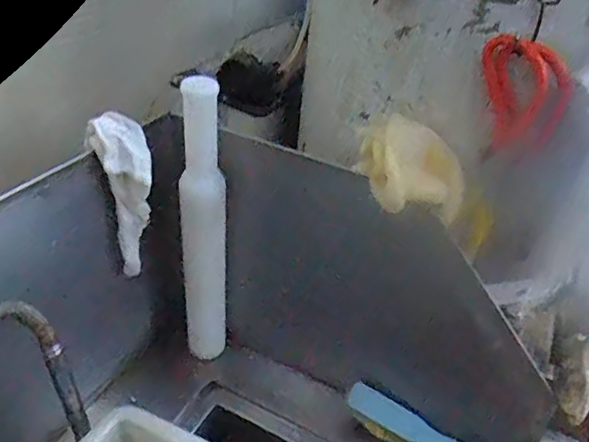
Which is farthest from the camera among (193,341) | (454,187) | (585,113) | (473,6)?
(193,341)

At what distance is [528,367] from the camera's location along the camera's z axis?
568 millimetres

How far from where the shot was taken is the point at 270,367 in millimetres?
727

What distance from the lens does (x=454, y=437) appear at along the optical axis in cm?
64.8

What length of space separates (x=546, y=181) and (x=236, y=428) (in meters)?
0.522

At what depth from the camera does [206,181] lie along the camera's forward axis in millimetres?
589

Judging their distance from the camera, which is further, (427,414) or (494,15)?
(427,414)

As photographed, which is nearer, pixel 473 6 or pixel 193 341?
pixel 473 6

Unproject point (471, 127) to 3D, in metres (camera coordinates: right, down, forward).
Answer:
(0.185, -0.098, 0.562)

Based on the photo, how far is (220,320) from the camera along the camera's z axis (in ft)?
2.345

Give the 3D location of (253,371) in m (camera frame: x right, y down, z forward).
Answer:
(-0.055, 0.203, 0.725)

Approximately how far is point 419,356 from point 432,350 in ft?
0.067

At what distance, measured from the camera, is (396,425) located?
25.71 inches

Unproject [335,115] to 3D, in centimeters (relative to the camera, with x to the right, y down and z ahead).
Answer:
(4.8, -12.3, 62.8)

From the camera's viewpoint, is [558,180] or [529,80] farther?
[558,180]

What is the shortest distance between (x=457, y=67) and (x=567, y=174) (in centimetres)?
31.8

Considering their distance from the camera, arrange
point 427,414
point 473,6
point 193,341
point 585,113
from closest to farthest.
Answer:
point 473,6
point 585,113
point 427,414
point 193,341

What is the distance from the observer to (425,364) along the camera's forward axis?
0.637 meters

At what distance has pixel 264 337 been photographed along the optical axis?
2.361ft

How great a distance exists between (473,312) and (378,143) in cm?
20.8

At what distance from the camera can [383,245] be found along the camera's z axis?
58.4 centimetres

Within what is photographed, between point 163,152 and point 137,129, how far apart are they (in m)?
0.100

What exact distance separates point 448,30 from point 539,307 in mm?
374
